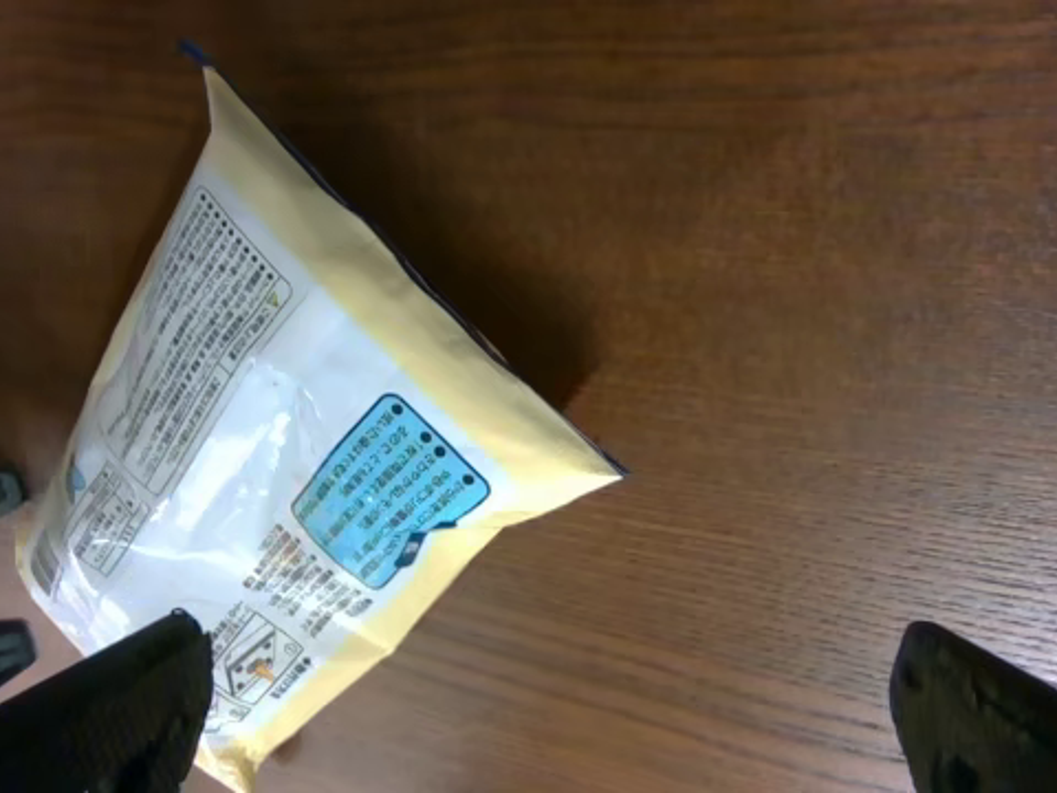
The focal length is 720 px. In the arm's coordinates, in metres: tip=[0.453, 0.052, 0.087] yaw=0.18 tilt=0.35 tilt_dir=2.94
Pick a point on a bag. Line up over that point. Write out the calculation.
Bag: pixel (318, 443)
Going straight down, the gripper lands at: (669, 429)
Error right in the picture ≈ -0.083 m
Error up in the picture ≈ -0.003 m
Picture right, in the arm's axes = (cos(yaw), sin(yaw)) = (cos(0.18), sin(0.18)) = (0.984, 0.179)
Picture up, in the arm's axes = (-sin(yaw), cos(yaw)) = (-0.179, 0.984)
Move = error right × picture right + error up × picture up = -0.083 × (0.984, 0.179) + (-0.003) × (-0.179, 0.984) = (-0.081, -0.018) m
Target = tip + move = (0.453, 0.052) + (-0.081, -0.018) = (0.372, 0.034) m
Distance to move = √((-0.081)² + (-0.018)²) = 0.083 m
Lined up before the move (within 0.02 m)? 0.083 ≥ 0.02, so no
